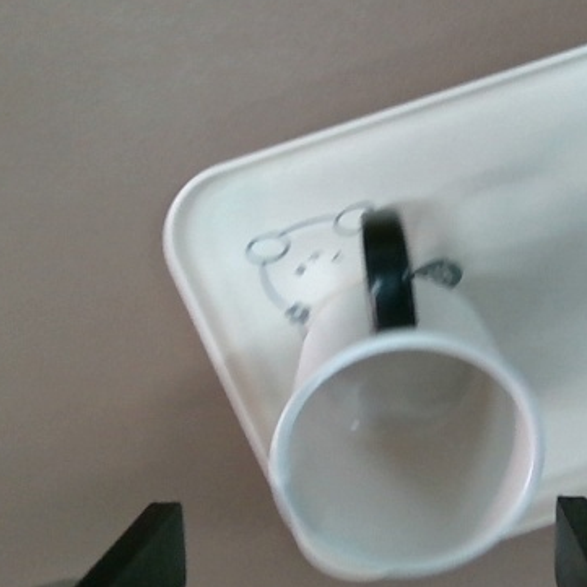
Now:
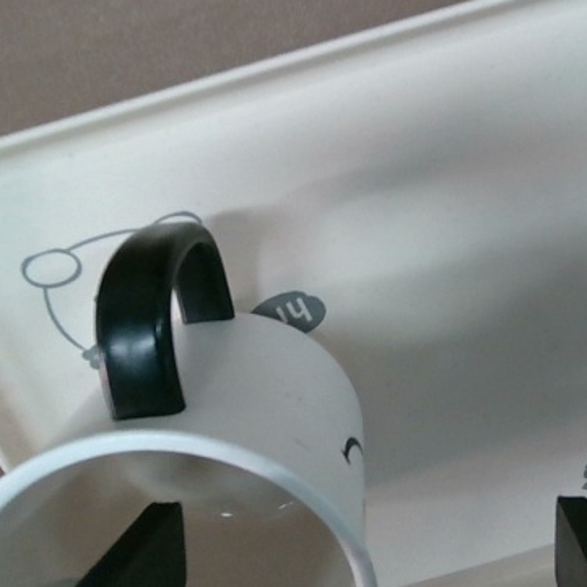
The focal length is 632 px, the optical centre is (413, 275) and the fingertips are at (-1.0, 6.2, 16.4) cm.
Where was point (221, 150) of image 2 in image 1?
[393, 158]
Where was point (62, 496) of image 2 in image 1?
[329, 395]
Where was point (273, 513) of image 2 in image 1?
[433, 422]
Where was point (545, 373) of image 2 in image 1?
out of view
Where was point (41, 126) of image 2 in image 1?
[273, 146]
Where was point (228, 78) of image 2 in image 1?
[405, 108]
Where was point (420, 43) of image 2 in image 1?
[535, 79]
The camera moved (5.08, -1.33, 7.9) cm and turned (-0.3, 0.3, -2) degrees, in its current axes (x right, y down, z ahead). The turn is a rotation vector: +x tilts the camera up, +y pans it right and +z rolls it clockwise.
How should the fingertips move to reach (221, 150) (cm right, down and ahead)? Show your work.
Match in image 1: (393, 158)
Lens distortion: small
Corrected for the turn = (393, 158) rotated by (0.3, -0.3, 2) degrees = (394, 154)
Shift in x = 394 - 221 = 173 px
Pixels from centre = 394 - 413 = -19 px
Depth = (focal length * move right - pixels from centre * move ahead) / shift = (632 * 5.08 - (-19) * 7.9) / 173 = (3210.56 - (-150.1)) / 173 = 3360.66 / 173 = 19.4 cm
Right of the camera = (x - centre x) * depth / focal length = (221 - 413) * 19.4 / 632 = -5.9 cm
Down from the camera = (y - centre y) * depth / focal length = (150 - 275) * 19.4 / 632 = -3.8 cm
Offset = (right, down, depth) - fingertips = (-5.9, -3.8, 19.4) - (-1.0, 6.2, 16.4) = (-4.9, -10.0, 3.0) cm
Would closing now pinch that exact spot? no
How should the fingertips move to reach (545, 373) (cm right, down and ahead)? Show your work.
Match in image 1: out of view, so can't triangulate
Depth by eye: about 22.7 cm
Right of the camera = (x - centre x) * depth / focal length = (545 - 413) * 22.7 / 632 = 4.7 cm
Down from the camera = (y - centre y) * depth / focal length = (373 - 275) * 22.7 / 632 = 3.5 cm
Offset = (right, down, depth) - fingertips = (4.7, 3.5, 22.7) - (-1.0, 6.2, 16.4) = (5.7, -2.7, 6.3) cm
Would closing now pinch that exact spot? no
